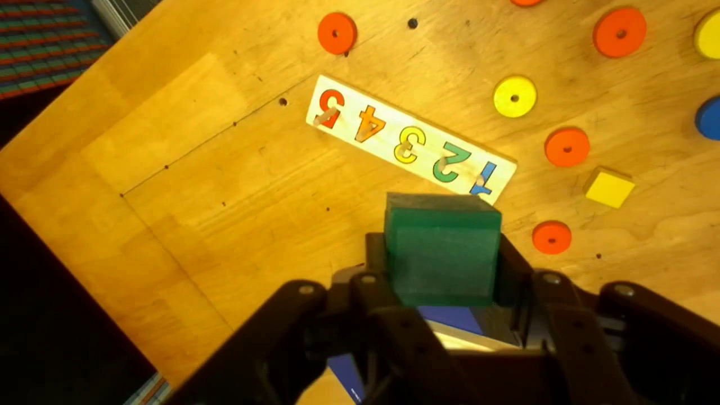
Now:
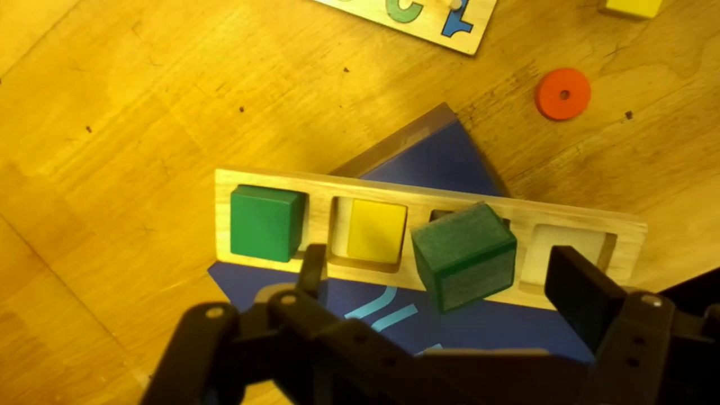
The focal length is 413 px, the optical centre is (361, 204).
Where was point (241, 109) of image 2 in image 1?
[327, 209]
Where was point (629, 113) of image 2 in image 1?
[599, 255]
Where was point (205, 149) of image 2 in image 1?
[300, 228]
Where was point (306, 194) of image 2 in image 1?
hidden
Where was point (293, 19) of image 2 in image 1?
[369, 162]
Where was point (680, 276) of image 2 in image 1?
hidden
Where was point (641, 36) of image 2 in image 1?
[612, 210]
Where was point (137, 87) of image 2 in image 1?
[258, 185]
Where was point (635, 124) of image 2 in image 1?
[603, 262]
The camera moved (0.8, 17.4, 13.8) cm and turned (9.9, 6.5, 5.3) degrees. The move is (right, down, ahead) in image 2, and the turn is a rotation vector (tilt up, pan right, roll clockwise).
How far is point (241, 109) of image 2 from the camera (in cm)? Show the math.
Same point in image 1: (327, 209)
Lens distortion: small
Corrected for the turn = (327, 209) rotated by (-9.9, -6.5, -5.3) degrees = (282, 287)
Shift in y = 287 - 109 = 178 px
Pixels from centre = 287 - 204 = 83 px
Depth = (focal length * move down - pixels from centre * move ahead) / shift = (413 * 17.4 - 83 * 13.8) / 178 = (7186.2 - 1145.4) / 178 = 6040.8 / 178 = 33.9 cm
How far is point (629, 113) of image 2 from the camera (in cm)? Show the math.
Same point in image 1: (599, 255)
Lens distortion: small
Corrected for the turn = (599, 255) rotated by (-9.9, -6.5, -5.3) degrees = (553, 305)
Shift in y = 305 - 113 = 192 px
Pixels from centre = 305 - 204 = 101 px
Depth = (focal length * move down - pixels from centre * move ahead) / shift = (413 * 17.4 - 101 * 13.8) / 192 = (7186.2 - 1393.8) / 192 = 5792.4 / 192 = 30.2 cm
